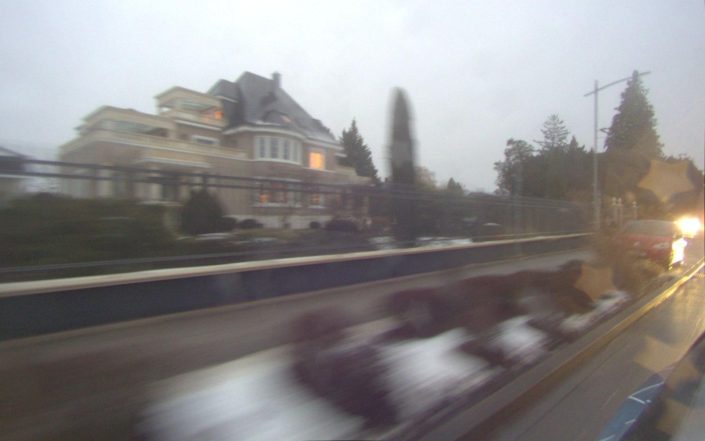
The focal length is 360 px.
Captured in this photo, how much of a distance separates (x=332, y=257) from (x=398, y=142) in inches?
193

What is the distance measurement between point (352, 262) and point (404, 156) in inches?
171

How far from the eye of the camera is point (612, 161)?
3105 cm

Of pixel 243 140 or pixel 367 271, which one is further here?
pixel 243 140

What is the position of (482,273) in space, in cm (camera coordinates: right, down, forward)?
(323, 131, 873)

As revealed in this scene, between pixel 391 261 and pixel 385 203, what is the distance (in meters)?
1.26

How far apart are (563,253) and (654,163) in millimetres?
24379

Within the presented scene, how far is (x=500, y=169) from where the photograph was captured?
128ft

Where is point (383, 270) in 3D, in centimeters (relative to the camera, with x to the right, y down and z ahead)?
(78, 114, 798)

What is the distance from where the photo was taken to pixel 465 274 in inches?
333

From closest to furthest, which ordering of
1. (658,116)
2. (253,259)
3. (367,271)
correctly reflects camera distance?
(253,259), (367,271), (658,116)

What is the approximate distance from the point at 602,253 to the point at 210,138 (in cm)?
2686

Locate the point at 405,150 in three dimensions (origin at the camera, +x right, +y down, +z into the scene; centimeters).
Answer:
(165, -181, 1049)

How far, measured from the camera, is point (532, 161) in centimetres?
3511

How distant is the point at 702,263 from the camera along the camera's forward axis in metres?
12.6

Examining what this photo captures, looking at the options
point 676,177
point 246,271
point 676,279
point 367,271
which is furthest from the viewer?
point 676,177

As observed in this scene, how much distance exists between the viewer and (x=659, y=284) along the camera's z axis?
7.83 m

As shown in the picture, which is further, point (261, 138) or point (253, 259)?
point (261, 138)

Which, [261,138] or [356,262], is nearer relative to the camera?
[356,262]

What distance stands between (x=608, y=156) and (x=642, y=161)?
244 centimetres

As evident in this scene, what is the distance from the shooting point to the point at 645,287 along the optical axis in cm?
721

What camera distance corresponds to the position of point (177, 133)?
26.3 metres

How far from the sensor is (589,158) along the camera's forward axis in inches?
1261
